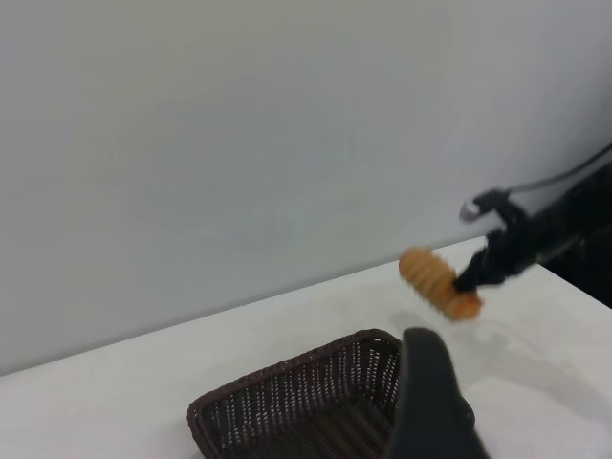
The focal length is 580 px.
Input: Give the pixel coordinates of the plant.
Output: no plant visible
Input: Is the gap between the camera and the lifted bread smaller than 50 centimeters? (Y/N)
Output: N
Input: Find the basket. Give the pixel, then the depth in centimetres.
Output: 306,401, 75.9 centimeters
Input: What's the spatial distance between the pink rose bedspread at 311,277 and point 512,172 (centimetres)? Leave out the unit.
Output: pink rose bedspread not visible
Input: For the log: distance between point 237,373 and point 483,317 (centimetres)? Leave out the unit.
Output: 42.5
